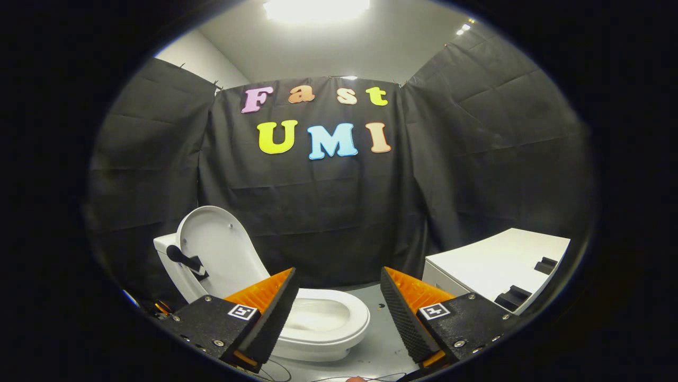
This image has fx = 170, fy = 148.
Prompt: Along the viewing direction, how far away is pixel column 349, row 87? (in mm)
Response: Roughly 1318 mm

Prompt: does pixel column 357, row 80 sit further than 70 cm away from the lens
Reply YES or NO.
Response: YES

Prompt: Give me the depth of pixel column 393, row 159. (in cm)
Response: Roughly 126.2 cm

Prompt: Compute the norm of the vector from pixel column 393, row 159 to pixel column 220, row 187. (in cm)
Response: Roughly 131.9 cm

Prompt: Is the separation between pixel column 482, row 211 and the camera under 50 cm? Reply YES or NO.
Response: NO

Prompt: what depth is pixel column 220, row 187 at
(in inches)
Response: Roughly 40.1 in

